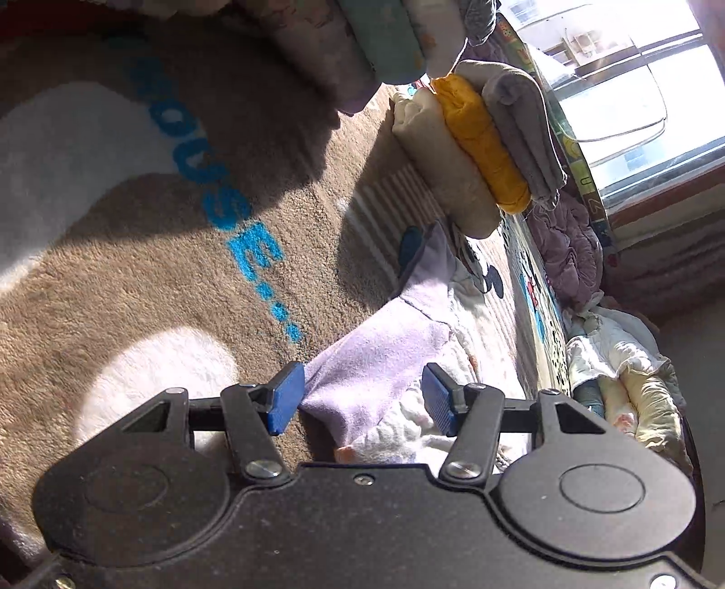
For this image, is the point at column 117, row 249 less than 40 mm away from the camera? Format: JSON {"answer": false}
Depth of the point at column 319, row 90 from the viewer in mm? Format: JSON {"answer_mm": 265}
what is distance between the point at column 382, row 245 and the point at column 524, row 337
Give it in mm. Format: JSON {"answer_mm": 417}
